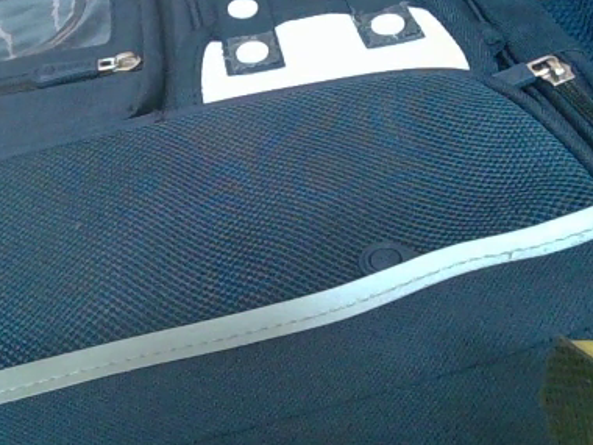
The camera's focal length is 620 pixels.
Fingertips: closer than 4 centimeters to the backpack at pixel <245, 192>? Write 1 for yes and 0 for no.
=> 0
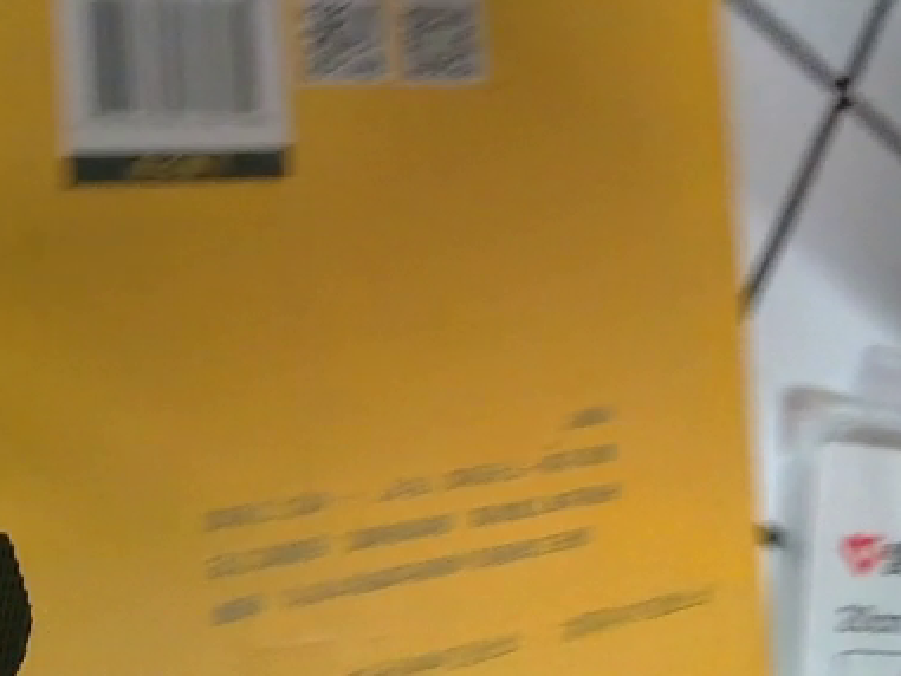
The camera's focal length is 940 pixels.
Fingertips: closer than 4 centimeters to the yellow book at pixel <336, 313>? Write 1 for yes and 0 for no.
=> 0
